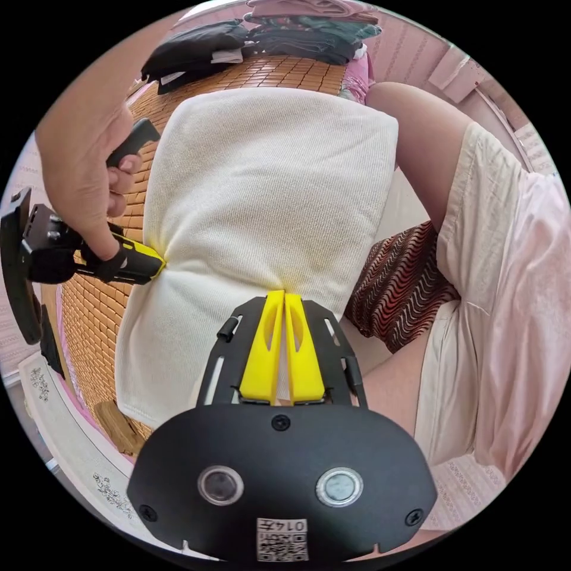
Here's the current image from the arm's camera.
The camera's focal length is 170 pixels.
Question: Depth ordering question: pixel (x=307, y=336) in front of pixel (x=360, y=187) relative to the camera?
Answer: Yes.

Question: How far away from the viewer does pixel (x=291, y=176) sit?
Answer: 5.9 inches.

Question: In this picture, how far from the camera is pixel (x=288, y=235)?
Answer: 6.5 inches.

